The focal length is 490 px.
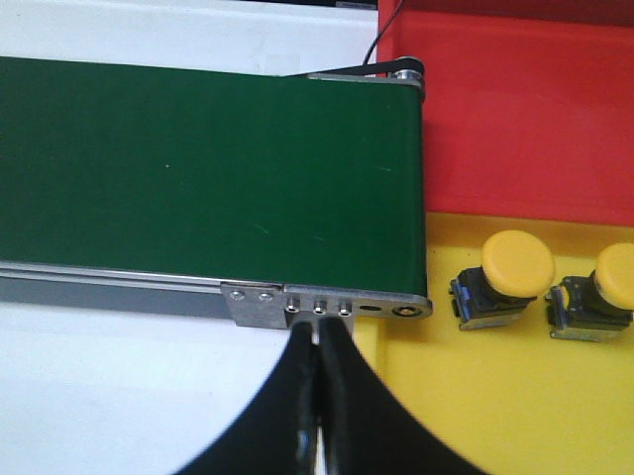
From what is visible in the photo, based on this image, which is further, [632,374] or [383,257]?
[632,374]

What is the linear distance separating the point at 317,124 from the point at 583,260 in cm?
20.8

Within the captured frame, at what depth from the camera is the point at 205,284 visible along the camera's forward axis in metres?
0.264

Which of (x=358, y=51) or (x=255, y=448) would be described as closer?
(x=255, y=448)

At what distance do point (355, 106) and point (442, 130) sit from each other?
0.109m

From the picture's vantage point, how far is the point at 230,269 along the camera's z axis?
26.4 cm

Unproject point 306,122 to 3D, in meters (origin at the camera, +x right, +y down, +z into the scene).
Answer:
(-0.005, -0.067, 0.313)

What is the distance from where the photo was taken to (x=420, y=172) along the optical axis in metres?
0.299

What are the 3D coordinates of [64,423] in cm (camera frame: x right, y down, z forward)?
(-14.7, 11.6, 29.0)

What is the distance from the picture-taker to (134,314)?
324 mm

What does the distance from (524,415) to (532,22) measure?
354 millimetres

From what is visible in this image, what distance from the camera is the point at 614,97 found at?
41.6cm

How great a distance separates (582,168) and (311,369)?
0.364 meters

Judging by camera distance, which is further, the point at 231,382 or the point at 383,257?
the point at 231,382

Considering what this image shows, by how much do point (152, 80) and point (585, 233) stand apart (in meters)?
0.308

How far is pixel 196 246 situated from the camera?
270 mm

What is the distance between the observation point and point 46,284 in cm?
29.0

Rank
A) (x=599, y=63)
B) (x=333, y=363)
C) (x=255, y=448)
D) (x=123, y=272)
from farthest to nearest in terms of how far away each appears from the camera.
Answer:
(x=599, y=63)
(x=123, y=272)
(x=333, y=363)
(x=255, y=448)

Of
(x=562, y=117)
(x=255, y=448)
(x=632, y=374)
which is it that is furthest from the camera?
(x=562, y=117)

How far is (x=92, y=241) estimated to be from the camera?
27.0cm

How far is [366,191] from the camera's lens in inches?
11.39

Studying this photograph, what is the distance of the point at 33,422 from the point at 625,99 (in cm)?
49.9

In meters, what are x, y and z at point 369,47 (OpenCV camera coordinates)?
(0.050, -0.162, 0.445)
